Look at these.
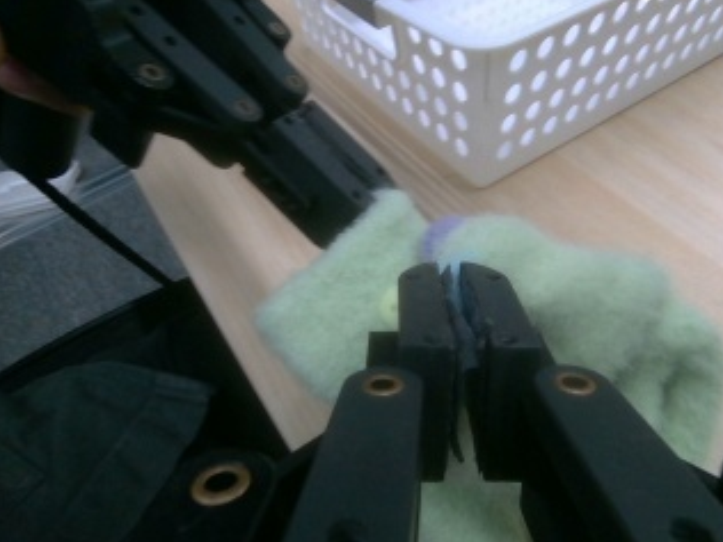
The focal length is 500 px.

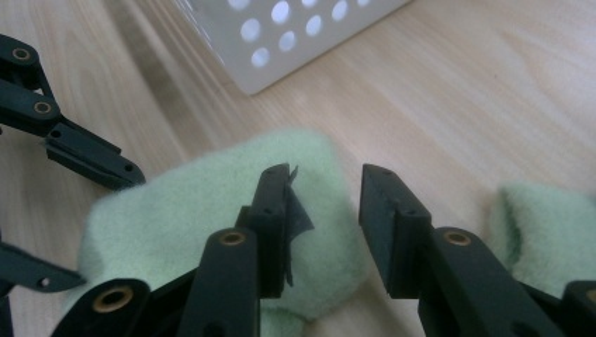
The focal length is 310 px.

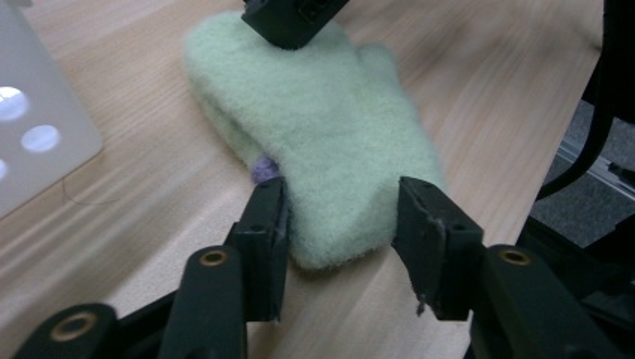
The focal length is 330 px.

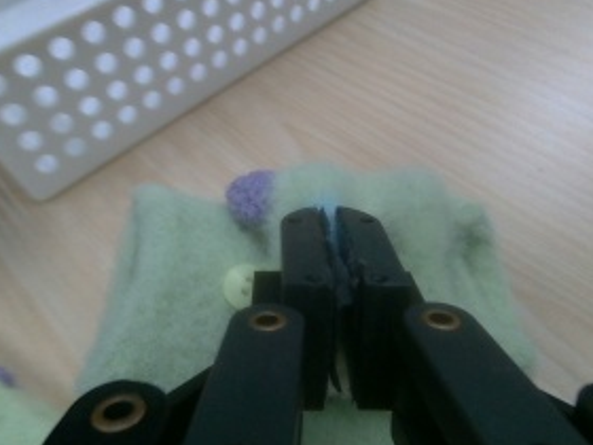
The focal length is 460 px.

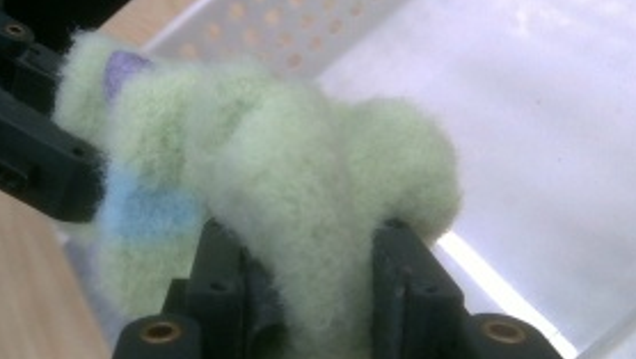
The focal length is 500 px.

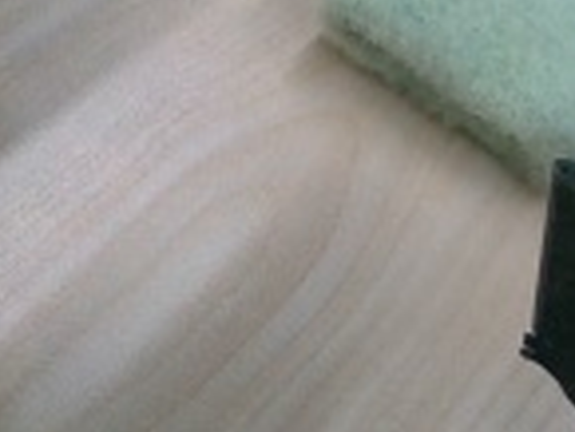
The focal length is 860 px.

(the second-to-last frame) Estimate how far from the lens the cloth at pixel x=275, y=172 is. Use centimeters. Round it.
Seen from the camera, the cloth at pixel x=275, y=172 lies at a depth of 8 cm.
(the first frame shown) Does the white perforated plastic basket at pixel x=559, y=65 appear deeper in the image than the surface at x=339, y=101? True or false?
false
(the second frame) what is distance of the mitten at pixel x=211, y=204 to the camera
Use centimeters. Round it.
In camera coordinates, the mitten at pixel x=211, y=204 has a depth of 9 cm.
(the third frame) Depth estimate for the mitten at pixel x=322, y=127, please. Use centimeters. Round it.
The mitten at pixel x=322, y=127 is at a depth of 9 cm.
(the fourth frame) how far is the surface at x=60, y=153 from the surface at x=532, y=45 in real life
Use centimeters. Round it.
Measured point to point, the surface at x=532, y=45 and the surface at x=60, y=153 are 27 cm apart.
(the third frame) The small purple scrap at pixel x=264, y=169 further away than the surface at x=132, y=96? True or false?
false
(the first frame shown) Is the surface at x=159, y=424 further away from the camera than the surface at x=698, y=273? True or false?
true
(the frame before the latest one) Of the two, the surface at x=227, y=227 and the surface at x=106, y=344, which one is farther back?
Of the surface at x=227, y=227 and the surface at x=106, y=344, the more distant from the viewpoint is the surface at x=106, y=344.
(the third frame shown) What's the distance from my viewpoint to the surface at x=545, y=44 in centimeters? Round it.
The camera's distance to the surface at x=545, y=44 comes out to 19 cm.
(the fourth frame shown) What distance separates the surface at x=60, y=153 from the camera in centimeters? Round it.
Seen from the camera, the surface at x=60, y=153 lies at a depth of 21 cm.
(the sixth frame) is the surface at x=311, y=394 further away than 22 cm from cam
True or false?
false
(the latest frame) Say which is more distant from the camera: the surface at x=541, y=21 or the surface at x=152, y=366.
Looking at the surface at x=541, y=21 and the surface at x=152, y=366, the one further back is the surface at x=541, y=21.
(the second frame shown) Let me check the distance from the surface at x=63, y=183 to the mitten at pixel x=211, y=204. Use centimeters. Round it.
The 3D distance between the surface at x=63, y=183 and the mitten at pixel x=211, y=204 comes to 12 cm.
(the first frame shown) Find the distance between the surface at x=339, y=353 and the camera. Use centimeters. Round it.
From the lens, the surface at x=339, y=353 is about 12 cm away.
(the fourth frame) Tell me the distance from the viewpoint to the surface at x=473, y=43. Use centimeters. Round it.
The z-distance from the camera to the surface at x=473, y=43 is 28 cm.
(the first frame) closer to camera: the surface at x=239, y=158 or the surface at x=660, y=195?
In the depth comparison of the surface at x=239, y=158 and the surface at x=660, y=195, the closer one is the surface at x=239, y=158.
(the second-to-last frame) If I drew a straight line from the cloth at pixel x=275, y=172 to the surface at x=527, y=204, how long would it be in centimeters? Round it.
The real-world distance between the cloth at pixel x=275, y=172 and the surface at x=527, y=204 is approximately 17 cm.
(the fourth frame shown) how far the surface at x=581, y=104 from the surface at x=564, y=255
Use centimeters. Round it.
Between the surface at x=581, y=104 and the surface at x=564, y=255, the distance is 10 cm.
